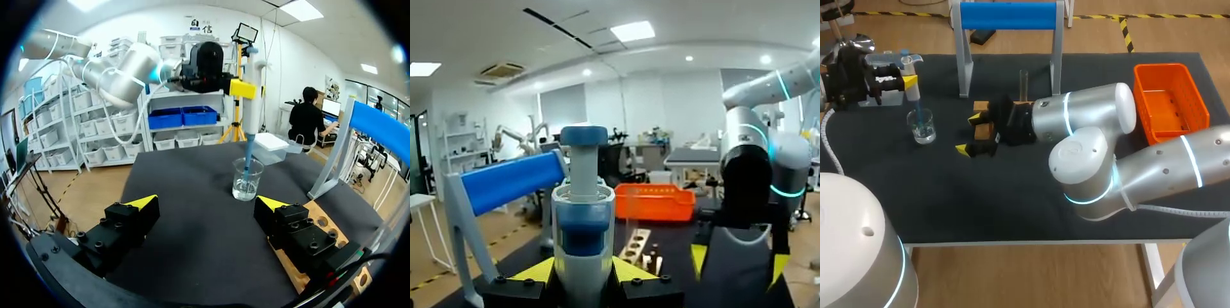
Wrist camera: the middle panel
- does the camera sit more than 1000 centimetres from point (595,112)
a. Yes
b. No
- b
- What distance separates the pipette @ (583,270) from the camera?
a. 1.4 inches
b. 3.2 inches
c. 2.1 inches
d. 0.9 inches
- b
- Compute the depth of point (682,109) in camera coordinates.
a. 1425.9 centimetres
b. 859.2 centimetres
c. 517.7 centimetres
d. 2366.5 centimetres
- c
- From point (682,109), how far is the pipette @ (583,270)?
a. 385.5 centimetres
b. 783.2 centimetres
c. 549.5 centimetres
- c
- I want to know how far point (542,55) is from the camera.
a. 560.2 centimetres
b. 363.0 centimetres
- b
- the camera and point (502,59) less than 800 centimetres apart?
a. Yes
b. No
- a
